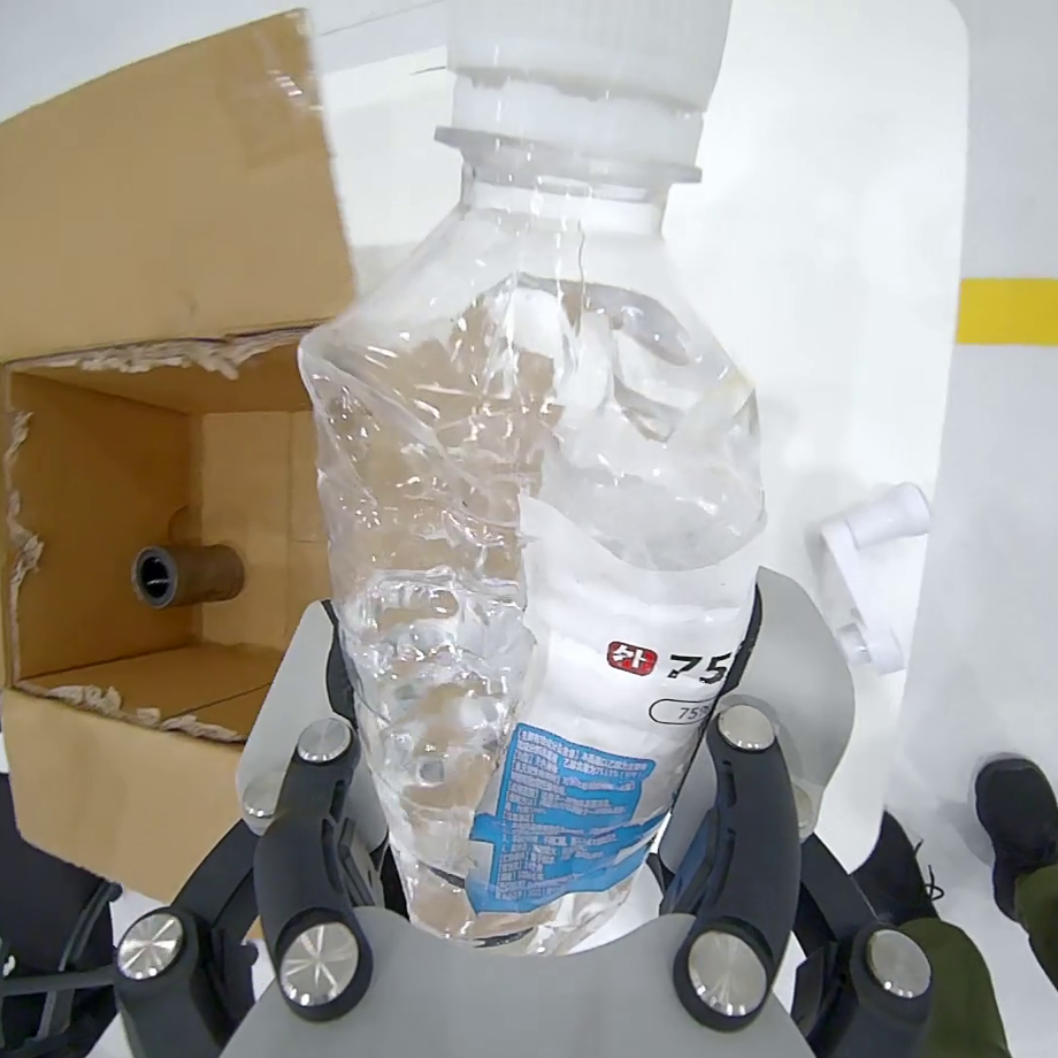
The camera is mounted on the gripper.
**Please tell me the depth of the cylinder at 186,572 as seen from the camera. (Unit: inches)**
17.1 inches

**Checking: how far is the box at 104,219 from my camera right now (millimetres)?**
266 millimetres

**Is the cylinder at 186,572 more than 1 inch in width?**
yes

